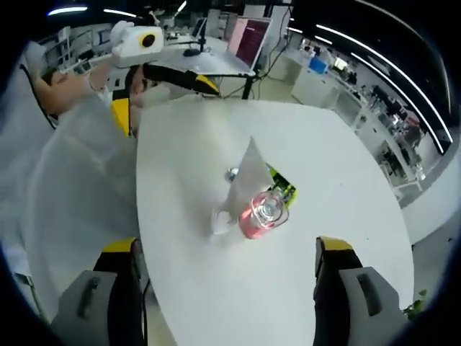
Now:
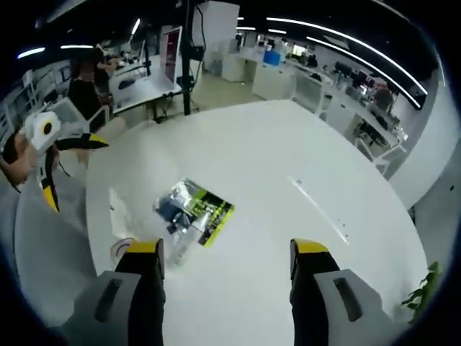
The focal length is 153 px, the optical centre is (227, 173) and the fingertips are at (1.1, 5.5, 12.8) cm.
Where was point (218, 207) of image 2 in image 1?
[286, 189]
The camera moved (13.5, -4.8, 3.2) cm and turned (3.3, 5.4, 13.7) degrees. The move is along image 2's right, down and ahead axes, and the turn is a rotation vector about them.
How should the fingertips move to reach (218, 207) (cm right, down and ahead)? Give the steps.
In image 1: (286, 189)
Lens distortion: small
Without the rotation = (286, 189) rotated by (-3.3, -5.4, -13.7) degrees = (273, 185)
Disparity in x = 273 − 218 = 55 px
Pixels from centre = 273 − 227 = 46 px
Depth = (focal length × move right − pixels from centre × move ahead) / disparity = (153 × 13.5 − 46 × 3.2) / 55 = (2065.5 − 147.2) / 55 = 1918.3 / 55 = 34.9 cm
Right of the camera ≈ -2.2 cm
Down from the camera ≈ 7.9 cm
From the fingertips = (right, down, depth) − fingertips = (-2.2, 7.9, 34.9) − (1.1, 5.5, 12.8) = (-3.3, 2.4, 22.1) cm
Between the fingers? no
